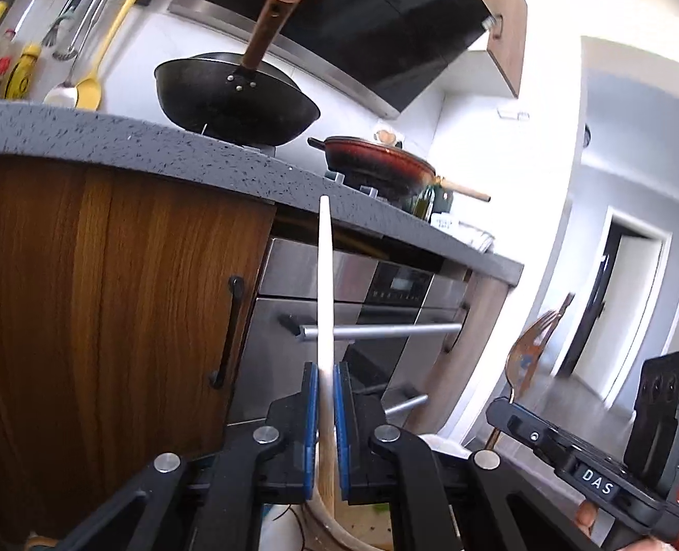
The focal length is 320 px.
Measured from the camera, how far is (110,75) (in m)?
0.508

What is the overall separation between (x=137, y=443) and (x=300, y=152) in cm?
91.6

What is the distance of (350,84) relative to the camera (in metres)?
0.929

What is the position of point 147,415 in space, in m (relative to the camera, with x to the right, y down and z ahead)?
(-0.240, 0.174, 0.317)

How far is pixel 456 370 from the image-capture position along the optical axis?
0.983m

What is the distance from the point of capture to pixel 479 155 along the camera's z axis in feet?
3.948

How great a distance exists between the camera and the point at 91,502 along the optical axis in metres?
0.272

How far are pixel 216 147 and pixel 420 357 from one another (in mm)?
660

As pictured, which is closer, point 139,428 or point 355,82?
point 139,428

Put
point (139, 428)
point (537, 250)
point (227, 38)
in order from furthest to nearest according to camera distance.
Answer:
1. point (537, 250)
2. point (227, 38)
3. point (139, 428)

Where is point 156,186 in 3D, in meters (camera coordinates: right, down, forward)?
(-0.170, -0.087, 0.255)

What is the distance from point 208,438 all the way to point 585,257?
3743 millimetres

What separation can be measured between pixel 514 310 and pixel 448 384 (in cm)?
38.5

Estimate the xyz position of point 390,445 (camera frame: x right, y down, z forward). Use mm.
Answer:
(13, 43, 72)

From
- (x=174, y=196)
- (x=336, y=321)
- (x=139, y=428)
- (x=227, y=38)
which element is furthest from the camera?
(x=227, y=38)

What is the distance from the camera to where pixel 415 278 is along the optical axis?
601 millimetres

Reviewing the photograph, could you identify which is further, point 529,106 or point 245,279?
point 529,106

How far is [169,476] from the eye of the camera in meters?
0.055

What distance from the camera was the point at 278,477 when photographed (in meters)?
0.063

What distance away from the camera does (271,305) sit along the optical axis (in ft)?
1.301

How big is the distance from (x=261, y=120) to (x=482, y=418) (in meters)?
1.354

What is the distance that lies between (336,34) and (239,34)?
0.283 metres
